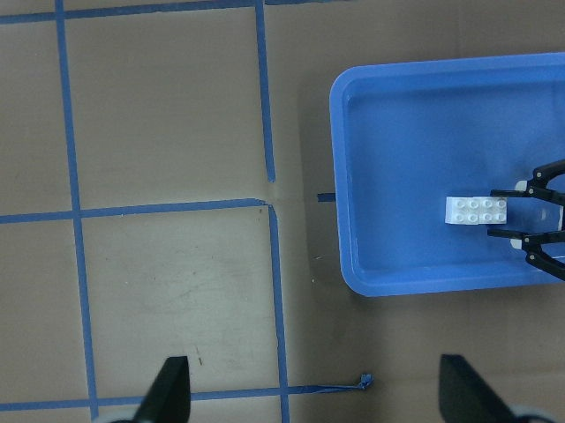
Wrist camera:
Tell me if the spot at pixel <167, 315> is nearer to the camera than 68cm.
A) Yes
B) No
A
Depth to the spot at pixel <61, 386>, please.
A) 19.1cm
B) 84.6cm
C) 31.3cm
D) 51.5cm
D
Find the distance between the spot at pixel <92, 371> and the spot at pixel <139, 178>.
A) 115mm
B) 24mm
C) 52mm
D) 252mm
D
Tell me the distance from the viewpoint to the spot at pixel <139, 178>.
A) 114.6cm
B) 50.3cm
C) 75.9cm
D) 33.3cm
B
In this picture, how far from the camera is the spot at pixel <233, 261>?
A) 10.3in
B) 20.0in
B
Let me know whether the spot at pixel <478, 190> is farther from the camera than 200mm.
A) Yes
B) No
A
